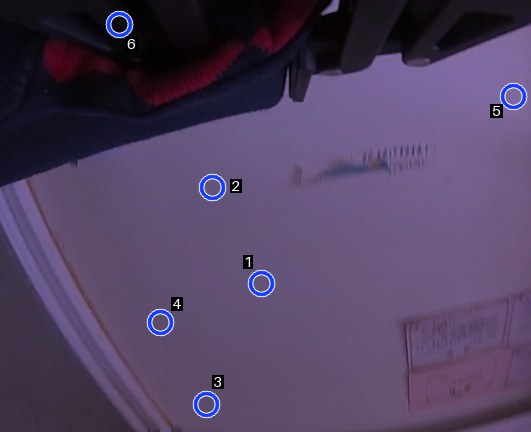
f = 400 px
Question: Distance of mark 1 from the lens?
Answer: 76.9 cm

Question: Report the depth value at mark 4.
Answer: 85.9 cm

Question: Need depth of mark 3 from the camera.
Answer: 97.3 cm

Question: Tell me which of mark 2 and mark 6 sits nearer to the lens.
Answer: Mark 6

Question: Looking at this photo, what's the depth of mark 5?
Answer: 55.5 cm

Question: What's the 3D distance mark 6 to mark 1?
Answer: 71.7 cm

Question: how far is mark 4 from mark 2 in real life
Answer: 36.4 cm

